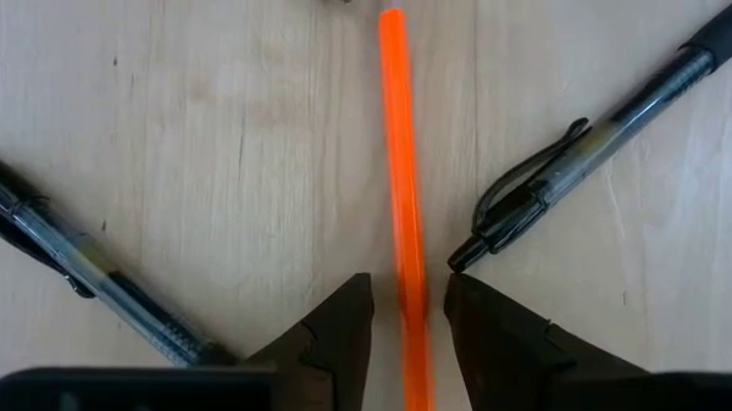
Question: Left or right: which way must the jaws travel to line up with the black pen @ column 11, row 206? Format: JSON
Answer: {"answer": "left"}

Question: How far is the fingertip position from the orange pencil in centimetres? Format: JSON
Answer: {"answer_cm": 2}

